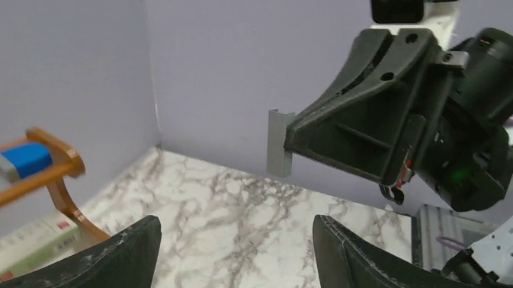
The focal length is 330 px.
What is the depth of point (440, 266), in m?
0.675
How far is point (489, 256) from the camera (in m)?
0.481
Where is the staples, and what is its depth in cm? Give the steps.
Location: (279, 143)
Opposite edges: (277, 176), (282, 113)
Size in pixels = sqrt((282 - 277)^2 + (176 - 113)^2) = 63 px
True size: about 3.6 cm
Distance = focal length * true size / size in pixels = 330 * 3.6 / 63 = 18.9 cm
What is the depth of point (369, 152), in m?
0.218
